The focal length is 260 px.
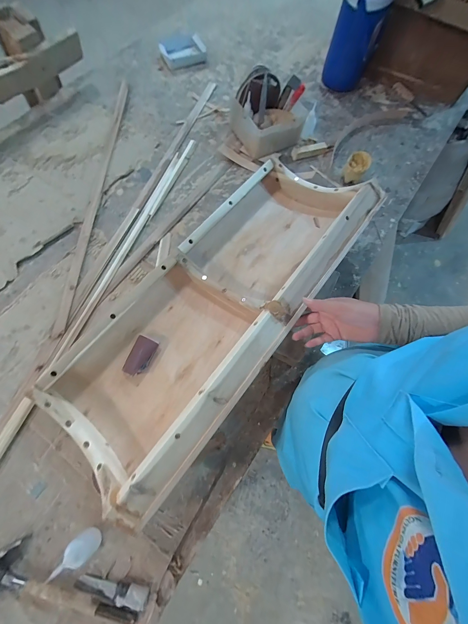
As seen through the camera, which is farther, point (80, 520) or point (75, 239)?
point (75, 239)

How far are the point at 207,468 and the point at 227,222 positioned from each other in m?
0.52

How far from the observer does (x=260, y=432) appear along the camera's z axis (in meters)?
0.48

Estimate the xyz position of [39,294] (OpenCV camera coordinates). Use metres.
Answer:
(-0.411, -0.036, 0.545)

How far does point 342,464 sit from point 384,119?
967 millimetres

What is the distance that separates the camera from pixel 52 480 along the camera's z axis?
440 millimetres

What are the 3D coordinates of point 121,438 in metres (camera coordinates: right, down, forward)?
(-0.189, 0.213, 0.434)

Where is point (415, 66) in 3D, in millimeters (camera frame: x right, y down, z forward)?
(563, -760, 800)

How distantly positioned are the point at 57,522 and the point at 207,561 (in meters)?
0.94

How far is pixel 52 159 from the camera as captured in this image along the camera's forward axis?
674 millimetres

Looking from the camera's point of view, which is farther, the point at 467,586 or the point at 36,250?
the point at 36,250

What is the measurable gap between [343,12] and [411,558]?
1114mm

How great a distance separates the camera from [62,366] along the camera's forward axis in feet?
1.45

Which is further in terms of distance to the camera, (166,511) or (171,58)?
(171,58)

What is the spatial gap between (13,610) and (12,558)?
0.07 m

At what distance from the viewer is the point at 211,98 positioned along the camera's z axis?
786 millimetres

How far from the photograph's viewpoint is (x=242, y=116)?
26.76 inches

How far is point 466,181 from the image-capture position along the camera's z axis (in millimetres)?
1317

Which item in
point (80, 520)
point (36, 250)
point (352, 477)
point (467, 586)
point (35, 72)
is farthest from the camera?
point (35, 72)

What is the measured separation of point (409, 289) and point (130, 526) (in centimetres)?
173.4

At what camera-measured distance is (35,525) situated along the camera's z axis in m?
0.42

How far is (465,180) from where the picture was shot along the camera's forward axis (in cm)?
132.0

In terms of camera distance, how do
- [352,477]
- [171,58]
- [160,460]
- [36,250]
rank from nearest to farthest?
[352,477] → [160,460] → [36,250] → [171,58]
